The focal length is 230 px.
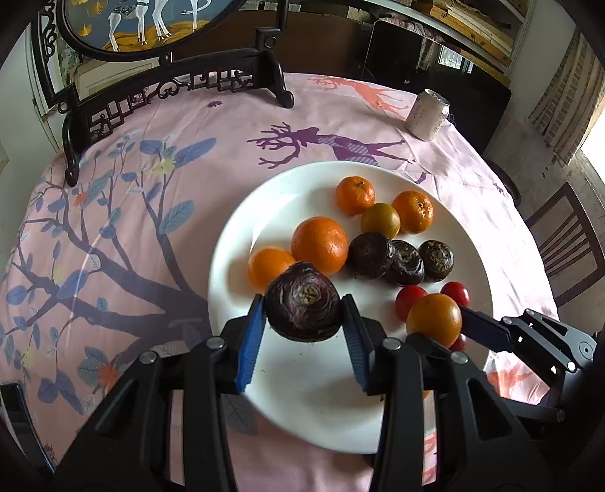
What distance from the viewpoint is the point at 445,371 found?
0.06 m

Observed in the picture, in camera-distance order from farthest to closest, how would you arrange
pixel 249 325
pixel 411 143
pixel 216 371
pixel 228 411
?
1. pixel 411 143
2. pixel 228 411
3. pixel 249 325
4. pixel 216 371

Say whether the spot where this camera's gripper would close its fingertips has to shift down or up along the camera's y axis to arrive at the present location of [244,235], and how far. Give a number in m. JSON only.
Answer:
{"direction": "up", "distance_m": 0.038}

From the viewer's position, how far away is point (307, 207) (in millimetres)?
212

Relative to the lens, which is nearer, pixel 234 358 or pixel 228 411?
pixel 234 358

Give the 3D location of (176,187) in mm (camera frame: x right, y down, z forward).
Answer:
(-134, -56, 217)

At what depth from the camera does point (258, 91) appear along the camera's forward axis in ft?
1.18

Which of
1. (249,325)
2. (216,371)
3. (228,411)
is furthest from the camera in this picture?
(228,411)

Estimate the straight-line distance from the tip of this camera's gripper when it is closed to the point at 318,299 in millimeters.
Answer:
18

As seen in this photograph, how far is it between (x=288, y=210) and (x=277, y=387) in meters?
0.14

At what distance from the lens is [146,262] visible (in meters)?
0.17

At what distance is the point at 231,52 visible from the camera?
26.8 cm

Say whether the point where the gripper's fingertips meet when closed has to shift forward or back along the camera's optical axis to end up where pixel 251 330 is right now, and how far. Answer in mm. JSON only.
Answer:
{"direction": "back", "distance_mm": 42}

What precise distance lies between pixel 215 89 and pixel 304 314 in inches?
17.24

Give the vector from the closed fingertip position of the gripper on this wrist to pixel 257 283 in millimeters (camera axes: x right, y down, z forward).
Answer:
(-30, -6, 22)

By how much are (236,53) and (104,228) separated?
0.32 m

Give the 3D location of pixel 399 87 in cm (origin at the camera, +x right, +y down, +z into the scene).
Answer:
(104.5, -164.7, 194.8)

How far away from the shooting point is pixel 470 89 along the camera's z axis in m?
1.10

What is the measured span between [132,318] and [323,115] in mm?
373

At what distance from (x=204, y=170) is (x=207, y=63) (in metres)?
0.21

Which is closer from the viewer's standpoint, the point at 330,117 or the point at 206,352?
the point at 206,352

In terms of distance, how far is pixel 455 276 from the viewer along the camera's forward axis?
20.0cm

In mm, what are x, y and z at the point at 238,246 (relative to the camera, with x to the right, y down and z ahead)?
(-47, 5, 167)

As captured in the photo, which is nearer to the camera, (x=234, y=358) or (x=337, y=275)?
(x=234, y=358)

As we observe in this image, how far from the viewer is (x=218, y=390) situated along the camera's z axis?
6.1 centimetres

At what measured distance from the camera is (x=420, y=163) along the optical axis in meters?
0.30

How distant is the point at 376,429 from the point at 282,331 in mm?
106
